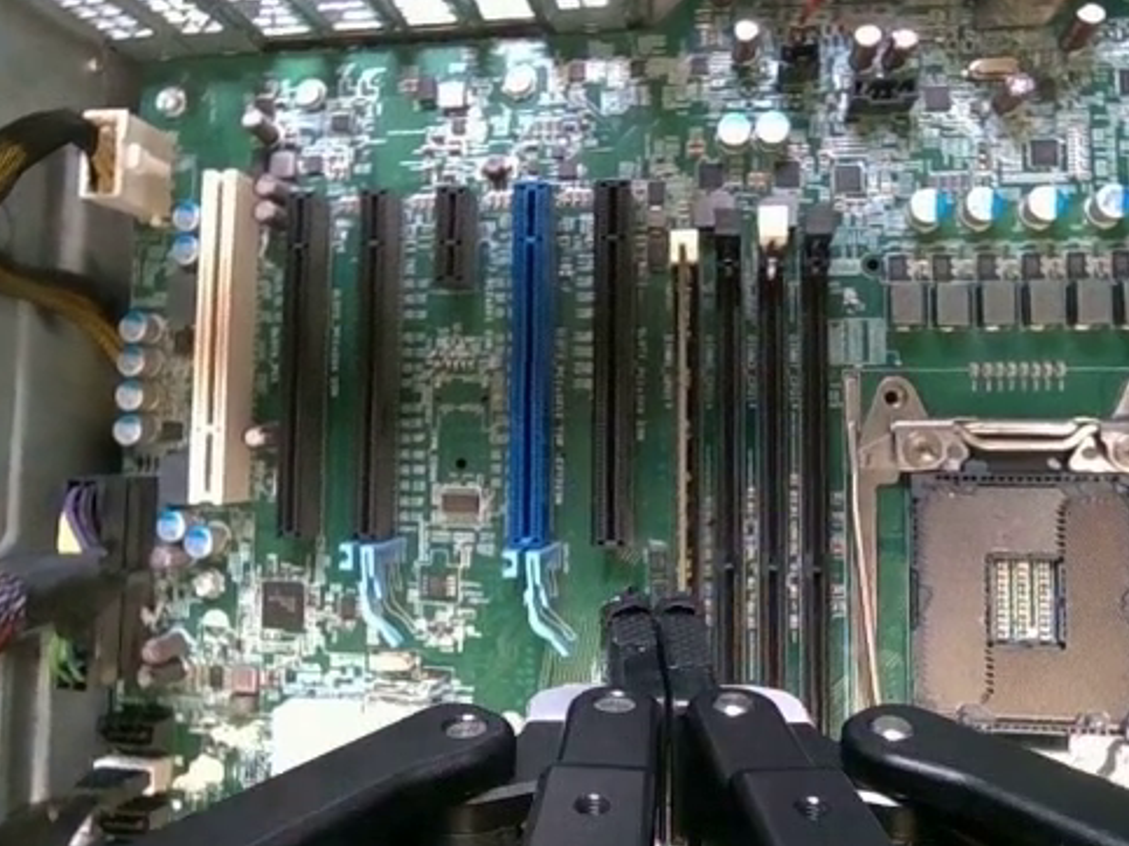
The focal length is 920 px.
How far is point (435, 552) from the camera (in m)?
0.234
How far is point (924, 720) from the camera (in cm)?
10.5
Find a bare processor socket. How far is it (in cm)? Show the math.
Location: (1029, 594)
Edge pixels: (1031, 419), (1036, 737)
Size in the image = √((1036 - 1031)² + (737 - 419)²) = 318 px
Real size ≈ 7.2 cm
Depth = focal length · real size / size in the image = 920 · 7.2 / 318 = 20.8 cm
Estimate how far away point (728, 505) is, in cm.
22.0
